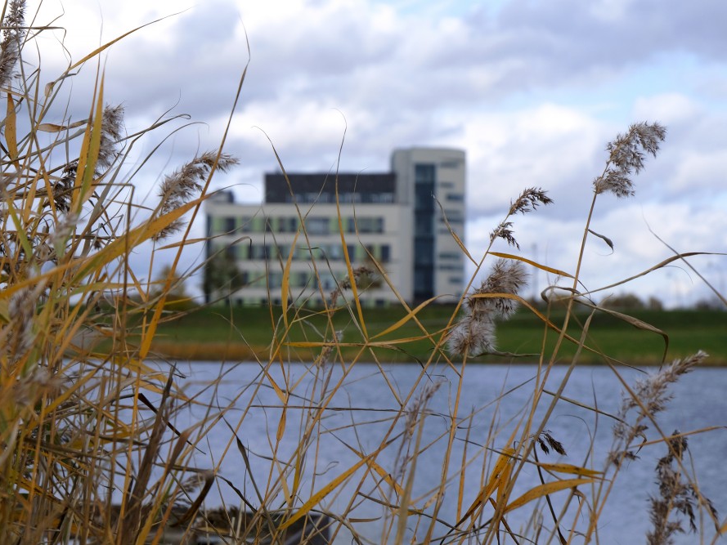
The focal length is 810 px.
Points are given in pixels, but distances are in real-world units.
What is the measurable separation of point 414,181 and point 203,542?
5277 centimetres

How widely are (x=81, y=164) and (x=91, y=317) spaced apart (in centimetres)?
22

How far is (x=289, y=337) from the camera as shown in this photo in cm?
132

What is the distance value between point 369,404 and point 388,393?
84.7 inches

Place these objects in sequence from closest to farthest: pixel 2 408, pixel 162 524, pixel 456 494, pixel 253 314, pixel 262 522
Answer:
pixel 2 408, pixel 162 524, pixel 262 522, pixel 456 494, pixel 253 314

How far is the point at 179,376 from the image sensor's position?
3.95 feet

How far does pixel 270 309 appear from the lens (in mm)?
1339

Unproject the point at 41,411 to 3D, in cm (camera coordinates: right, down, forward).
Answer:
(-36, 16, 91)

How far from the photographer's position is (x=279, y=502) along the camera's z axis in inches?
148

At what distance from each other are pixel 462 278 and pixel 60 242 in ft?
181

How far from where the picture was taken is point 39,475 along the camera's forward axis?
1.10 m

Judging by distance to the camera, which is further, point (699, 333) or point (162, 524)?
point (699, 333)

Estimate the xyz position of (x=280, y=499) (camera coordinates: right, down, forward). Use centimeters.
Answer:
(-42, 116, 416)

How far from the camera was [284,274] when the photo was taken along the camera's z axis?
1.21m

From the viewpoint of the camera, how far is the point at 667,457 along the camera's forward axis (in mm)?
1020

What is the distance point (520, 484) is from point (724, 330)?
31691 millimetres

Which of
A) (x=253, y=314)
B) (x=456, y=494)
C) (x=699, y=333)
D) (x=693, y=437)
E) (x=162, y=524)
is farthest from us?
(x=253, y=314)

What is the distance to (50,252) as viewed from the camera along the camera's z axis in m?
1.18

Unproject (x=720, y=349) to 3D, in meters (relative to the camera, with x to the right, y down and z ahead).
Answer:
(12.59, 2.71, 28.73)

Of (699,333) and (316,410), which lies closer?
(316,410)

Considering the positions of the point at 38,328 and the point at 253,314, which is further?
the point at 253,314

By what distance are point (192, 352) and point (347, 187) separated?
4110cm

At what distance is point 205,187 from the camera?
3.64 ft
